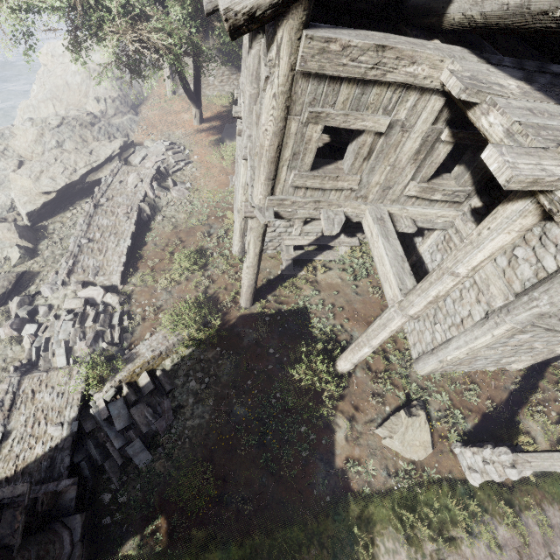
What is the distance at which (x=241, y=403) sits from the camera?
7480 millimetres

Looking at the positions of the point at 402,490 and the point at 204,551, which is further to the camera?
the point at 402,490

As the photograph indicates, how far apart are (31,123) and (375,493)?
2067cm

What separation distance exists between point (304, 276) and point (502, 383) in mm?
6429

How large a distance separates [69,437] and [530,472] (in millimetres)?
10318

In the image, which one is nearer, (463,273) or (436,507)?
(463,273)

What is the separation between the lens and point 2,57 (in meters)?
26.2

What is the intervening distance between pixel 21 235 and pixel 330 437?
13.1 metres

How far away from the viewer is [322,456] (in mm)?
6723

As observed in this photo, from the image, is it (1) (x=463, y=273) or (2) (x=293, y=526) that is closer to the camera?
(1) (x=463, y=273)

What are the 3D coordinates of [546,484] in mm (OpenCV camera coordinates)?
(6185, 4743, 6500)

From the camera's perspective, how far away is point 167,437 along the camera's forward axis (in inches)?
282

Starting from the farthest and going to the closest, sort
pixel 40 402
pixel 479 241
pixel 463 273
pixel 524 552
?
pixel 40 402 → pixel 524 552 → pixel 463 273 → pixel 479 241

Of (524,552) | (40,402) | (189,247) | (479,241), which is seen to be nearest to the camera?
(479,241)

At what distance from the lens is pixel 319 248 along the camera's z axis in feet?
34.1

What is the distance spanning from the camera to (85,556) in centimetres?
573

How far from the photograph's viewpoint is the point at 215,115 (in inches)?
714

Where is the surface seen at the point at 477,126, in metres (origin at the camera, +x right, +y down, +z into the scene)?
(2.43, -1.89, 3.44)

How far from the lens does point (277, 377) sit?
775cm

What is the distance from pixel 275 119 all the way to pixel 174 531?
8503mm

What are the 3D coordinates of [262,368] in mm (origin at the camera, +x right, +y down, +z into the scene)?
(-483, 2511, 7918)

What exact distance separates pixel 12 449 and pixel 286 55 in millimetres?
10096

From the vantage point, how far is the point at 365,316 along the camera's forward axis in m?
8.85
